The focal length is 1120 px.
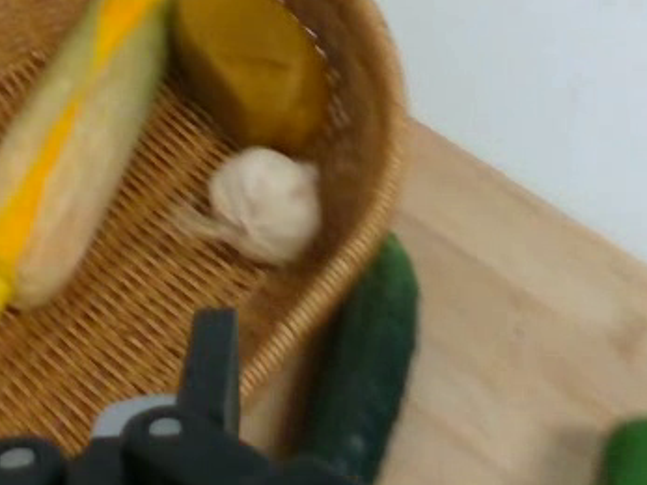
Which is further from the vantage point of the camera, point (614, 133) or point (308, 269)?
point (614, 133)

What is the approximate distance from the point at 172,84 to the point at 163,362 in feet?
0.473

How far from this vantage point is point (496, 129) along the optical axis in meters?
0.565

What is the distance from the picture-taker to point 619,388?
1.614ft

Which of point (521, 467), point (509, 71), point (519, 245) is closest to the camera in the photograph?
point (521, 467)

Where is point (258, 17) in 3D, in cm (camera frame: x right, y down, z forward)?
(-2.9, -10.1, 50.1)

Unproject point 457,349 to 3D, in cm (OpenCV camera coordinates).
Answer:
(5.9, 4.7, 49.6)

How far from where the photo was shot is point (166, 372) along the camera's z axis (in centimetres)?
48.2

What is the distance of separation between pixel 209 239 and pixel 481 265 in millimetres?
124

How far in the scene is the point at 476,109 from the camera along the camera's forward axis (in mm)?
570

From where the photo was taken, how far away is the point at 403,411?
483 mm

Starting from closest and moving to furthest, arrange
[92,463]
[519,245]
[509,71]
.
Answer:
[92,463], [519,245], [509,71]

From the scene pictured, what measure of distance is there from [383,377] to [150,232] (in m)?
0.133

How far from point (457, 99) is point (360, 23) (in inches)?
3.97

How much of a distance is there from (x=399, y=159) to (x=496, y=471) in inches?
5.37

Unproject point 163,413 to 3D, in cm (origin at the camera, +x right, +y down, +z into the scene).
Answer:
(-2.0, 2.1, 14.0)

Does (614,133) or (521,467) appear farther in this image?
(614,133)

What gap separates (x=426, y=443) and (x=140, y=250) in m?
0.152

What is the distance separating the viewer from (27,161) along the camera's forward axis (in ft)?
1.525

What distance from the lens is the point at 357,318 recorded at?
457 mm

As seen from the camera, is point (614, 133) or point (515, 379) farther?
point (614, 133)

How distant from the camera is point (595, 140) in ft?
1.849

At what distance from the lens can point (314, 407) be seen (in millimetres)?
451
